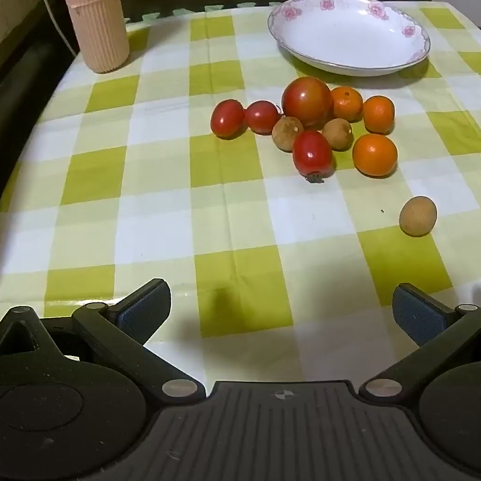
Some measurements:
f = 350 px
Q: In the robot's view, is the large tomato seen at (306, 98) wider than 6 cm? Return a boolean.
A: False
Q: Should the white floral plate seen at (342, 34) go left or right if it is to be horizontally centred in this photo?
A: left
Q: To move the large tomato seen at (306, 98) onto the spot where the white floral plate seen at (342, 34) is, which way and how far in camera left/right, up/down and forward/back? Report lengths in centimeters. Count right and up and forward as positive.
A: [+5.3, +12.4, +11.3]
